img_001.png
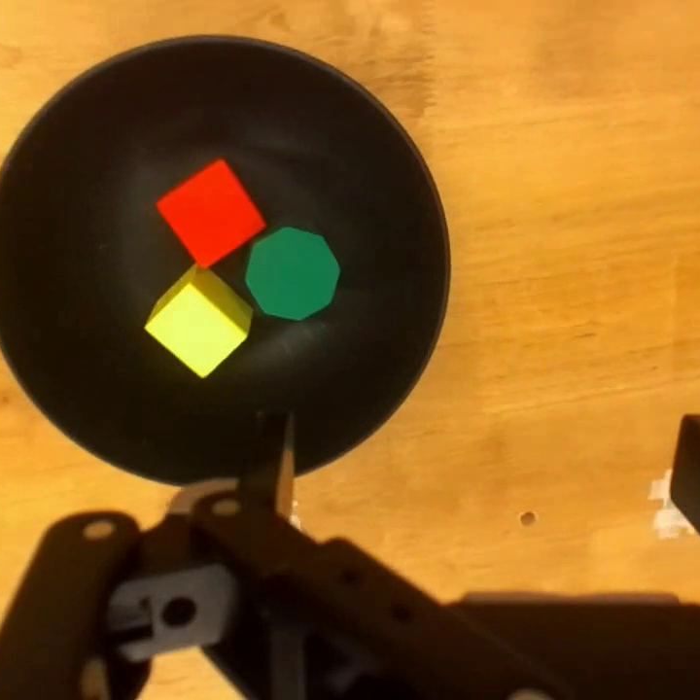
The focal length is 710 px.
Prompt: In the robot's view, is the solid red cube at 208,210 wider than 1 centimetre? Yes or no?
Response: yes

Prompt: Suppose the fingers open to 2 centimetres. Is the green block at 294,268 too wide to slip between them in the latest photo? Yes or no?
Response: yes

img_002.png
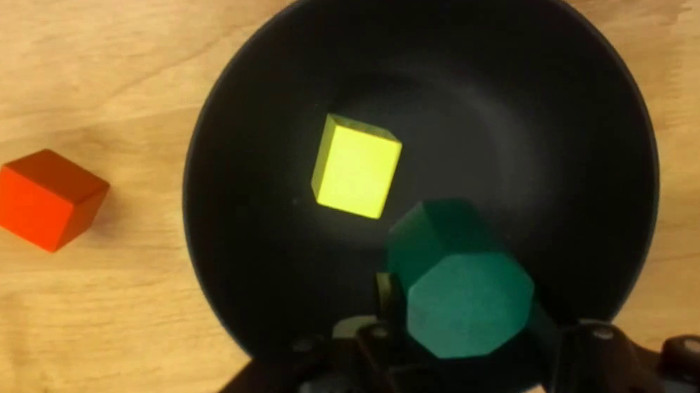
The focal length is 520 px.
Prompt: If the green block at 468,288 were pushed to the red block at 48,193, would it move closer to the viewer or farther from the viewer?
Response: farther

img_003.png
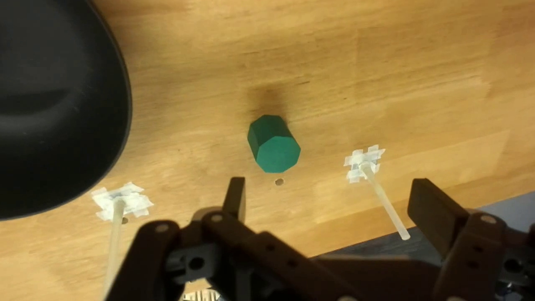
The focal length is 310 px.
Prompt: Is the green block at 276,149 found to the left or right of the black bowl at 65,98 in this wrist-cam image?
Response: right

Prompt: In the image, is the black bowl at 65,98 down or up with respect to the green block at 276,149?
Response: up

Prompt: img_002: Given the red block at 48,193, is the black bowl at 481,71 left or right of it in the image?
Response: right

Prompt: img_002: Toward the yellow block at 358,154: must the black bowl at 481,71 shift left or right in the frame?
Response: left

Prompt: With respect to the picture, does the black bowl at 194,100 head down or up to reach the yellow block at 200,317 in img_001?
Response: down

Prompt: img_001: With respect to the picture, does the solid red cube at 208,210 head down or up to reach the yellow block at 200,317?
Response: down

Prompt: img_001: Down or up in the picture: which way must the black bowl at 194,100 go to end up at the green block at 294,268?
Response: down

